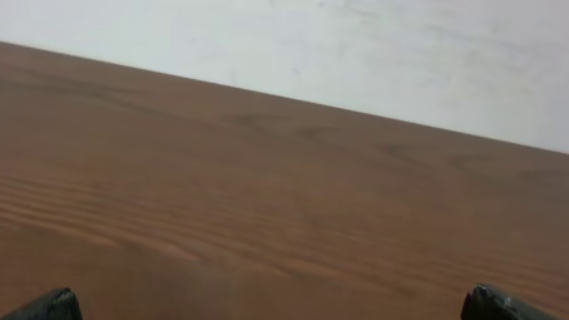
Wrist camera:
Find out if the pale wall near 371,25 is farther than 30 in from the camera No
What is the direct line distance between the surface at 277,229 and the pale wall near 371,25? 13.1 in
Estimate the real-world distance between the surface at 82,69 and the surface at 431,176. 19.0 in
